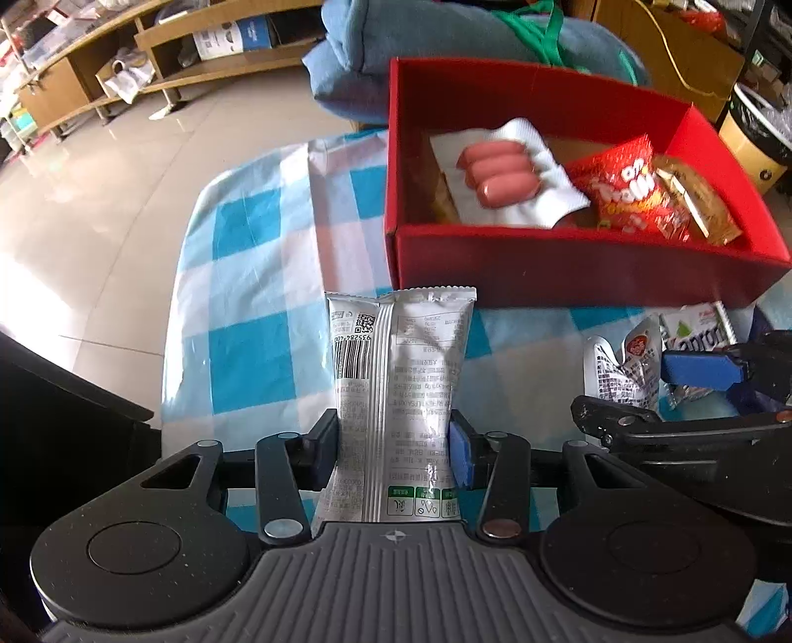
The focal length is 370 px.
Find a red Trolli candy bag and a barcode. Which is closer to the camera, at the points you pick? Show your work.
Red Trolli candy bag: at (617, 177), depth: about 21.5 cm
Barcode: at (350, 351), depth: about 15.0 cm
Compare the depths: 15.0 < 21.5
Answer: barcode
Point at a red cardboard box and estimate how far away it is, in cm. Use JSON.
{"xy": [515, 266], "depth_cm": 17.0}
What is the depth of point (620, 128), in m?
0.253
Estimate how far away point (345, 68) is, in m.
0.242
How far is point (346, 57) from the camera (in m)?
0.226
